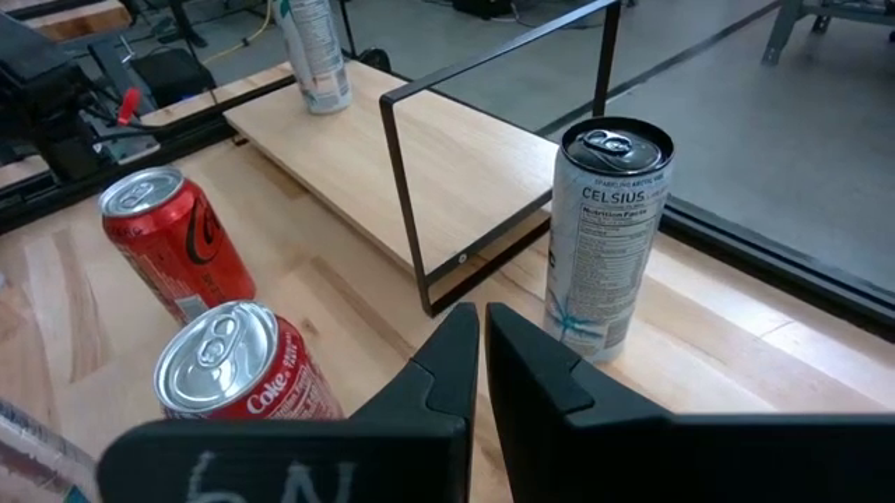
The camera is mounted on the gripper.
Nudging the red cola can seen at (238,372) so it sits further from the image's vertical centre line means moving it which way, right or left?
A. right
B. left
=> B
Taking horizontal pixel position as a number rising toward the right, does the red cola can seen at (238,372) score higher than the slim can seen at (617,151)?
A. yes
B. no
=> B
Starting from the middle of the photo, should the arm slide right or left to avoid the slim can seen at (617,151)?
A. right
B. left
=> B
